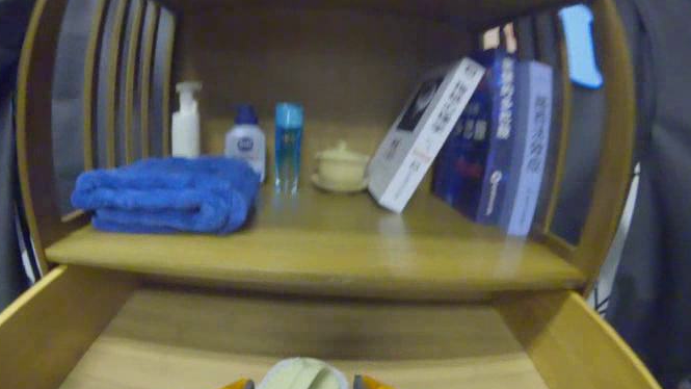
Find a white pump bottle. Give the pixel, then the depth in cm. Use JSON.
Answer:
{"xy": [185, 121], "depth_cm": 47.9}

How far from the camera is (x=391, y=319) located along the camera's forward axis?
384 mm

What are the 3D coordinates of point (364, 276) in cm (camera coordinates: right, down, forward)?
(1.6, 7.3, 25.6)

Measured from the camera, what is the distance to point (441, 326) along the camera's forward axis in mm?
375

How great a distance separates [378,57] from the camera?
0.567 metres

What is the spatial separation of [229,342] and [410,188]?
30.9cm

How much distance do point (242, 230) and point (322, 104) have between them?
1.110ft

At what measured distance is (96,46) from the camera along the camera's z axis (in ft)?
0.909

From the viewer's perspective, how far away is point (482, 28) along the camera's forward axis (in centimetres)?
52.1

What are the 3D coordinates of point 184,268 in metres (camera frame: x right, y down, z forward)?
(-0.126, 0.063, 0.240)

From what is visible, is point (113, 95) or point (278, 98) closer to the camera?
point (113, 95)

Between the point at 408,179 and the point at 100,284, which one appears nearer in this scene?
the point at 100,284

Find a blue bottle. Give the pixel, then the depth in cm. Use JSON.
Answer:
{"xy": [289, 138], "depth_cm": 49.1}

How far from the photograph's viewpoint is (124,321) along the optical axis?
30.8 cm

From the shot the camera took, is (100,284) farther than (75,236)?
Yes

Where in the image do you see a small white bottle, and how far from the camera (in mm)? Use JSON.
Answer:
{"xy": [245, 141], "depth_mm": 506}

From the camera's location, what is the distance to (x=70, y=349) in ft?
0.706

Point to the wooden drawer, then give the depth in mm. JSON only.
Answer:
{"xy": [72, 335], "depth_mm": 224}

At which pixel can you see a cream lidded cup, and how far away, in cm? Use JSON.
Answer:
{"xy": [341, 168], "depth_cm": 48.7}

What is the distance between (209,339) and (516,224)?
40.6 cm

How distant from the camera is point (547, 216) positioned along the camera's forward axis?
377mm

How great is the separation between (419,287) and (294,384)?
5.15 inches

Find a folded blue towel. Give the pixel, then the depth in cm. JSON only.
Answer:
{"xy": [168, 194], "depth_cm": 28.3}
